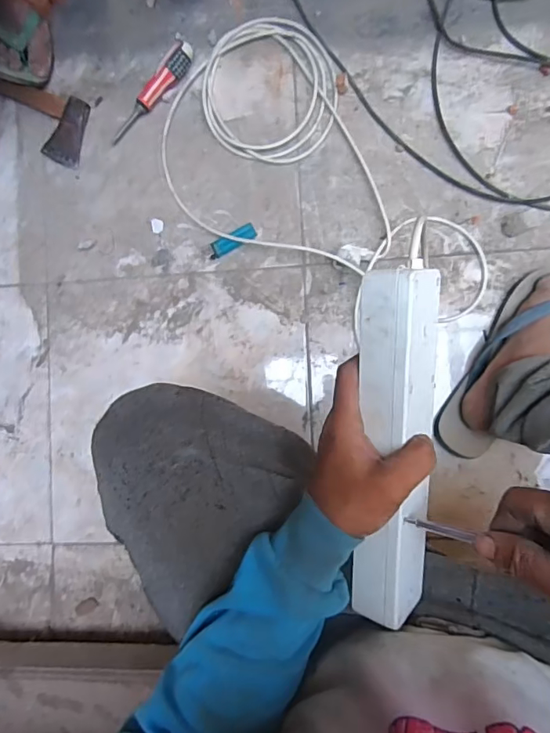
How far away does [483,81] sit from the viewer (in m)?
0.71

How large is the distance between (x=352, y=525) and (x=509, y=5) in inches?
31.09

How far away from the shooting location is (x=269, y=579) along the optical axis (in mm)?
342

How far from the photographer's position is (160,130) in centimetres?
75.3

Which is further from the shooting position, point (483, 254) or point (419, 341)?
point (483, 254)

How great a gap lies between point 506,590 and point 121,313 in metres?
0.61

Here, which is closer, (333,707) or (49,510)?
(333,707)

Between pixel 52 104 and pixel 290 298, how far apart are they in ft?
1.58

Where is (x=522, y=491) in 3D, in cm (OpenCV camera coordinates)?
(16.0, 8.1, 31.9)

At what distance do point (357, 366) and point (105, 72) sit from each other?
69.7cm

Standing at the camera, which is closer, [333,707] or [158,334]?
[333,707]

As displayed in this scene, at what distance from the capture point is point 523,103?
2.330ft

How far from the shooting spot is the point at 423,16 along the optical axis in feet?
2.39

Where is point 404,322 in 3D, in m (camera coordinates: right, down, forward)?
(0.086, -0.029, 0.327)

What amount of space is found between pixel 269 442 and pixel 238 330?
33.8 cm

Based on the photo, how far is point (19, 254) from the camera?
2.523ft

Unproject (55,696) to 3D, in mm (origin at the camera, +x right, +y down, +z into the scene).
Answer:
(-287, 432, 647)

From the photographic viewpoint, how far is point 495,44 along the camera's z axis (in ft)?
2.34

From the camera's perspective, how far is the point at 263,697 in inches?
13.64

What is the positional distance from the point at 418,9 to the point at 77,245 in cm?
61.7

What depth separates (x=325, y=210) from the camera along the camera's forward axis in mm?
727
